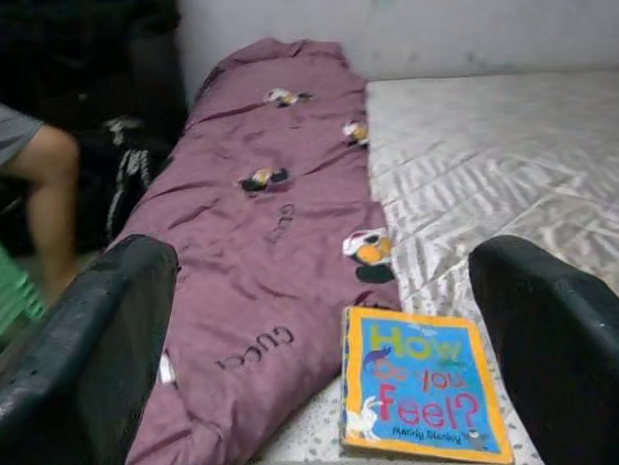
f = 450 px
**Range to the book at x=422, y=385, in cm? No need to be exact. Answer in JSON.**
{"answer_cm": 48}

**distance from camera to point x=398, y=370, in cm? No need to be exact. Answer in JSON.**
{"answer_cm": 49}

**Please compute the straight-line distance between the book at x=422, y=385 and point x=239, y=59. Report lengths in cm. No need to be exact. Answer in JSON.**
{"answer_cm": 116}

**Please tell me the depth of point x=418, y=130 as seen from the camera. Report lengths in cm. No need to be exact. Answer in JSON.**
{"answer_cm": 108}

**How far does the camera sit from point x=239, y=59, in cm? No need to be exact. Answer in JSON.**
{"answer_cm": 136}

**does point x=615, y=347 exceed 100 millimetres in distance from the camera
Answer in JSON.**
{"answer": false}

